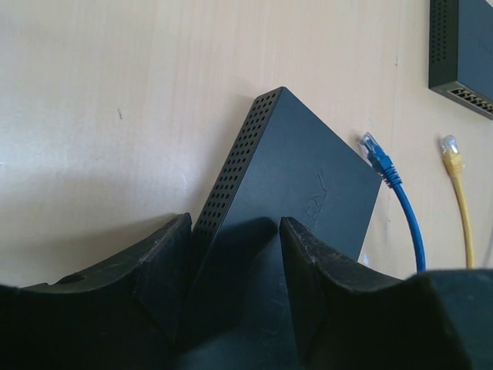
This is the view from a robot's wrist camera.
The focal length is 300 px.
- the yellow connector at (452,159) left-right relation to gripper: Right.
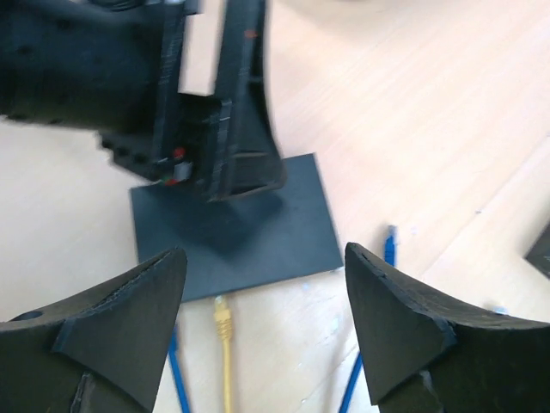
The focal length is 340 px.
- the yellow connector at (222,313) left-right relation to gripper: Left.
